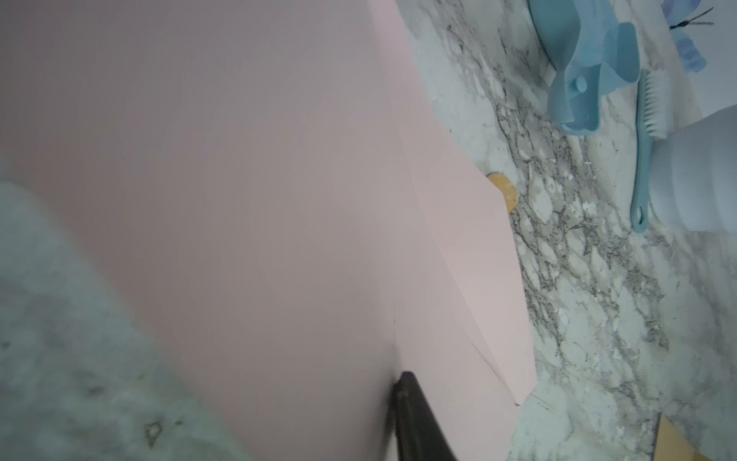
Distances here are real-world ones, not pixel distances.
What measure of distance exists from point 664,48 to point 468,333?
1.393 feet

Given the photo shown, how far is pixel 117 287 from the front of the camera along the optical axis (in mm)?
78

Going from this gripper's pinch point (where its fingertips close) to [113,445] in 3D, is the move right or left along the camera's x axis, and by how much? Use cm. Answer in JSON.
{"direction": "left", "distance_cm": 7.8}

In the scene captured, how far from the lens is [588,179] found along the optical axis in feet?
0.70

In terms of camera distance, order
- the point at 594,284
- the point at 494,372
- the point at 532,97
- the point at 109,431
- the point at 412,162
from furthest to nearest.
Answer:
the point at 594,284 > the point at 532,97 > the point at 494,372 > the point at 412,162 > the point at 109,431

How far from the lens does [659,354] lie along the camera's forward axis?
10.30 inches

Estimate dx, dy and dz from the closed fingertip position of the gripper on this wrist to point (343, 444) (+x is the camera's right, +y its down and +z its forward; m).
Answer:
(-0.012, 0.031, 0.012)

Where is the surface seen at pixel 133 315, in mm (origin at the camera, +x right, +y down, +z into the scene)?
(-73, 23, 79)

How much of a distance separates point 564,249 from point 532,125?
8.8 centimetres

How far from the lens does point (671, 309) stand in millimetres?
281

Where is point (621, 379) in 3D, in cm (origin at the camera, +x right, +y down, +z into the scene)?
(21.5, 11.7, 22.3)

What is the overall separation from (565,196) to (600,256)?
67 mm

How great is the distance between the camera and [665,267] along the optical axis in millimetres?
277

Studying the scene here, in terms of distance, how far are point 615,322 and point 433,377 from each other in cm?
20.3

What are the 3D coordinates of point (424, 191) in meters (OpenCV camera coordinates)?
(0.026, -0.020, 0.130)

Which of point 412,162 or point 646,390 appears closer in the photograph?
point 412,162

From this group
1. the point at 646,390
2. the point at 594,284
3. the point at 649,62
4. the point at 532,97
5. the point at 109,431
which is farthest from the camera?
the point at 649,62

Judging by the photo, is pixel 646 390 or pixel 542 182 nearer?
pixel 542 182

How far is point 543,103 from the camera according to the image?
0.19 meters

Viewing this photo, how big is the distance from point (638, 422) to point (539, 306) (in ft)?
0.60

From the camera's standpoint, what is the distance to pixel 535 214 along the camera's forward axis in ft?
0.58

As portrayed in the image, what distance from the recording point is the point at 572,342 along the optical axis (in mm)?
190

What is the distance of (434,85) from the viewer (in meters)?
0.14

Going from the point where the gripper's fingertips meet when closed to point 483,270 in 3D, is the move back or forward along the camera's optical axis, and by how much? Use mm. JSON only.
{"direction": "forward", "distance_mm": 53}

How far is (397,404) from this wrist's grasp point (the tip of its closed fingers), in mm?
15

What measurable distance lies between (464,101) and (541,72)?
3.43 inches

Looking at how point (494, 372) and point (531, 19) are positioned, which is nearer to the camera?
point (494, 372)
